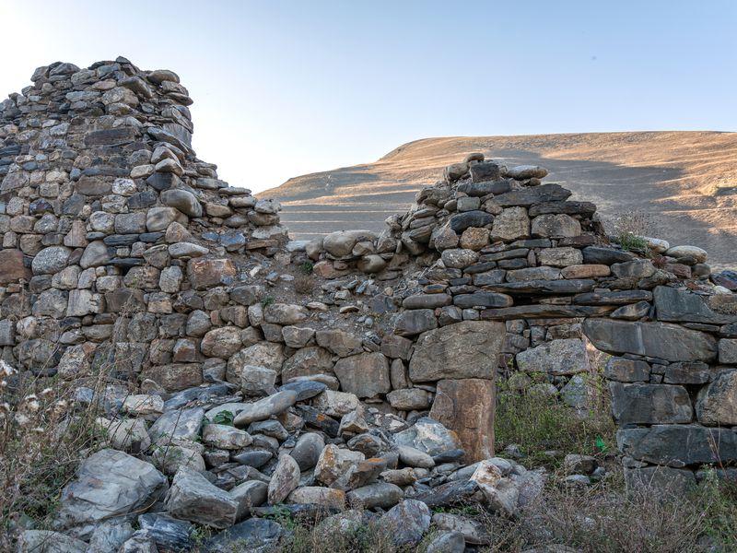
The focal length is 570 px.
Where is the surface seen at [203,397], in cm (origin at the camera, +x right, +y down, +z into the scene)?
(-133, 97, 460)

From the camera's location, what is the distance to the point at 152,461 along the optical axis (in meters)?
3.52

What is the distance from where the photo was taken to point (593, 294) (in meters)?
4.65

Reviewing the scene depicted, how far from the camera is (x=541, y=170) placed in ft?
17.2

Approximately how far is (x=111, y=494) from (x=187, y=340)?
2621mm

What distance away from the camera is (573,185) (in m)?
23.1

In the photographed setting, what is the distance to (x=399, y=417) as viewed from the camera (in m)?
4.96

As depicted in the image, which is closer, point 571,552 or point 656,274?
point 571,552

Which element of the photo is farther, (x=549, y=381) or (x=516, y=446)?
(x=549, y=381)

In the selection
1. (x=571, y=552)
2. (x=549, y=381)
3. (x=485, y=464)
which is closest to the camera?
(x=571, y=552)

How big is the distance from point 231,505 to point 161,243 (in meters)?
3.59

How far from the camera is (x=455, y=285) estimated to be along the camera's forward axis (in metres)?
5.11

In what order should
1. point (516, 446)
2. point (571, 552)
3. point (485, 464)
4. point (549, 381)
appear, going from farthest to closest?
point (549, 381), point (516, 446), point (485, 464), point (571, 552)

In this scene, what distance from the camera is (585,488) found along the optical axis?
398 cm

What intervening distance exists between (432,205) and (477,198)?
1.76 ft

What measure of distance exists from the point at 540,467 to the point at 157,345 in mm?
3714

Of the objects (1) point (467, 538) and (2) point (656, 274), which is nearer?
(1) point (467, 538)

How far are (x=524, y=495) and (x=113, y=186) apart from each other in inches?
203

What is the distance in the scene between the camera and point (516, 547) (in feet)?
9.63

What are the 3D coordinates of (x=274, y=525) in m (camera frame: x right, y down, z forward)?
(-0.50, 1.33, 3.05)

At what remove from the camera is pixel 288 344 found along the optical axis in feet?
17.7

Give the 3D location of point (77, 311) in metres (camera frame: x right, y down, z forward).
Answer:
(-2.99, 0.36, 5.90)

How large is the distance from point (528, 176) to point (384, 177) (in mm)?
23610
